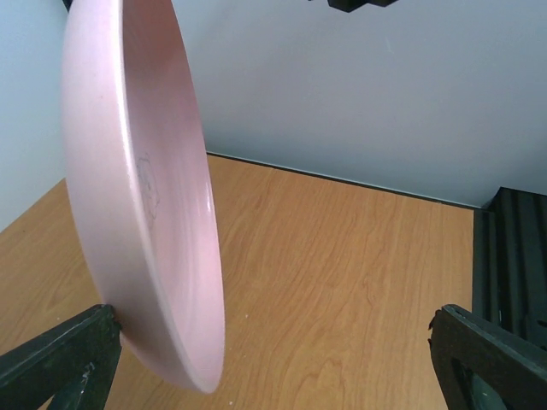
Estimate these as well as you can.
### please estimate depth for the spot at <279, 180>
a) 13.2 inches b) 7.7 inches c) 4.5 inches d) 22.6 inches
d) 22.6 inches

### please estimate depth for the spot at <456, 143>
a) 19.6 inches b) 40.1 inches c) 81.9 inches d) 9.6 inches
a) 19.6 inches

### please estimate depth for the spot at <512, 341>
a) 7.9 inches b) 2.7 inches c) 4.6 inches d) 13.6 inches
b) 2.7 inches

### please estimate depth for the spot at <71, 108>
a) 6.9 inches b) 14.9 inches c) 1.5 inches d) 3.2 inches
d) 3.2 inches

